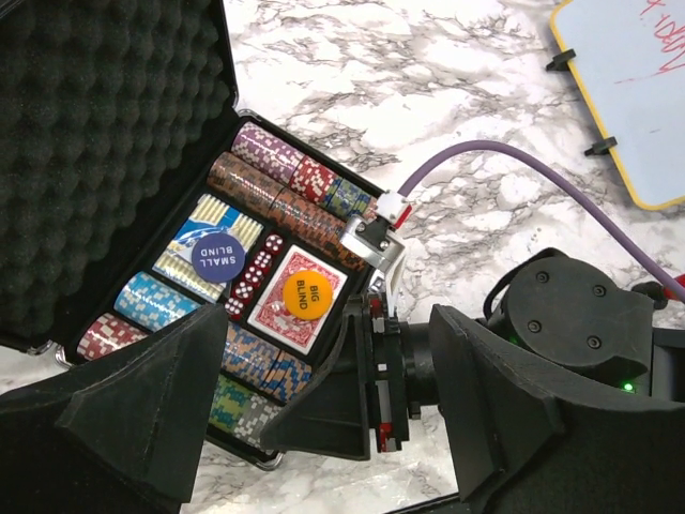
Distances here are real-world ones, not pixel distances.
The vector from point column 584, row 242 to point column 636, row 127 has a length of 7 inches.
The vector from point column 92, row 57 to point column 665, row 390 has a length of 16 inches.
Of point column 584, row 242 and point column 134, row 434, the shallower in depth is point column 134, row 434.
